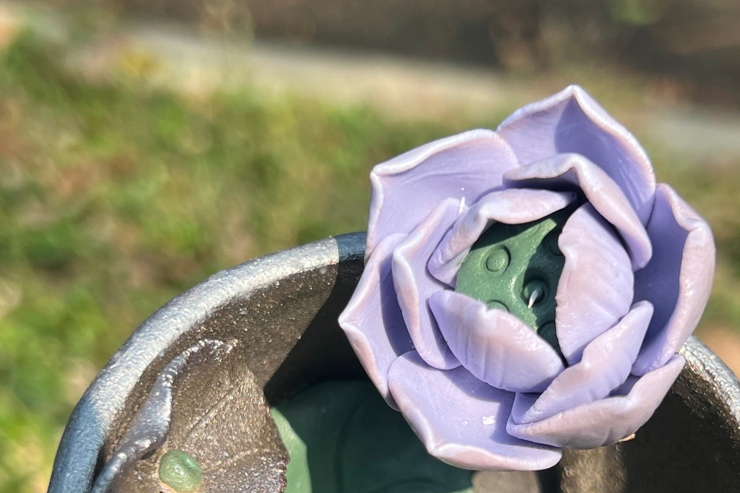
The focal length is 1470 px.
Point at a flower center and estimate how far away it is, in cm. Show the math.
Position in the image: (518, 271)
Opposite edges: (508, 225), (557, 351)
Apparent size = √((557 - 508)² + (351 - 225)²) = 135 px
Real size ≈ 1.5 cm
Distance from the camera = focal length · real size / apparent size = 1470 · 1.5 / 135 = 16.3 cm
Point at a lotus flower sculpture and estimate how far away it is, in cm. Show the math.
Position in the image: (529, 285)
Opposite edges: (423, 440), (628, 133)
Apparent size = √((628 - 423)² + (440 - 133)²) = 369 px
Real size ≈ 4.0 cm
Distance from the camera = focal length · real size / apparent size = 1470 · 4.0 / 369 = 15.9 cm
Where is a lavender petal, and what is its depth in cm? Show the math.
Position in the image: (675, 276)
Opposite edges: (661, 364), (683, 201)
Apparent size = √((683 - 661)² + (364 - 201)²) = 164 px
Real size ≈ 1.7 cm
Distance from the camera = focal length · real size / apparent size = 1470 · 1.7 / 164 = 15.2 cm
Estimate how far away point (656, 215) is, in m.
0.159
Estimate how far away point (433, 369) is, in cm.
16.4
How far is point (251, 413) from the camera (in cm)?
17.6
